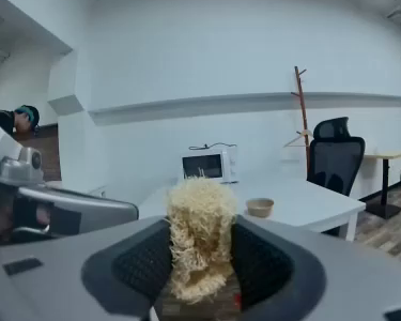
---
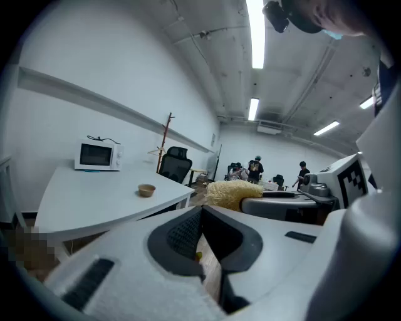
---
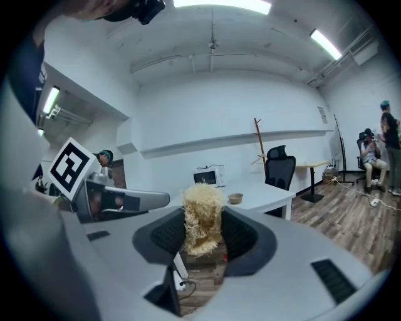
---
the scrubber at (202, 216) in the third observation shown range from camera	9.3 centimetres
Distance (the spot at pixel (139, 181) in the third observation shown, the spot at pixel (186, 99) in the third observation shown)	177.2 centimetres
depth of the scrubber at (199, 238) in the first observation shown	10.3 centimetres
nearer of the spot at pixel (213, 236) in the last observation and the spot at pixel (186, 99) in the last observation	the spot at pixel (213, 236) in the last observation
